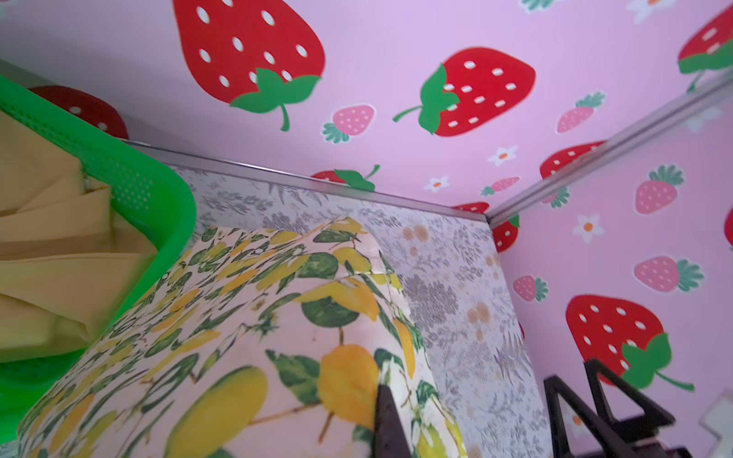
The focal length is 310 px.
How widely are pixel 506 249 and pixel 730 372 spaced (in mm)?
432

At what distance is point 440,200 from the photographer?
2.435 feet

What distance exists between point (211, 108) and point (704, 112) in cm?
79.7

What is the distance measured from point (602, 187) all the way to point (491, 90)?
0.388 meters

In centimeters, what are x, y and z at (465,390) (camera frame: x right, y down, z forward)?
(18.5, 28.0, 57.1)

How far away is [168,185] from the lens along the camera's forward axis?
1.175ft

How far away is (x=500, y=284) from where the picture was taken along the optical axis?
0.744 meters

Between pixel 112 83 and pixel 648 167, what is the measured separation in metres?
0.861

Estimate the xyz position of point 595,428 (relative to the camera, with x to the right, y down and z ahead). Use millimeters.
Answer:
(236, 191, 311)

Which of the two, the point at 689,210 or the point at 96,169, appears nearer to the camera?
the point at 96,169

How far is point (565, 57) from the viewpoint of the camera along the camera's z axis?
16.32 inches

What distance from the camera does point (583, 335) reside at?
661 millimetres

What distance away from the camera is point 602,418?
0.318 metres

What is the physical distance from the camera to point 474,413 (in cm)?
56.3

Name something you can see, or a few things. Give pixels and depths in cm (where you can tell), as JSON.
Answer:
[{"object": "green mesh basket", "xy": [144, 184]}, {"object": "mustard-tan skirt", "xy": [17, 247], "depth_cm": 32.9}]

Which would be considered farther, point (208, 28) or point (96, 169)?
point (96, 169)

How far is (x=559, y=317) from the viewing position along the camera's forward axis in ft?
2.305

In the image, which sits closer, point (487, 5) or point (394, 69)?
point (487, 5)
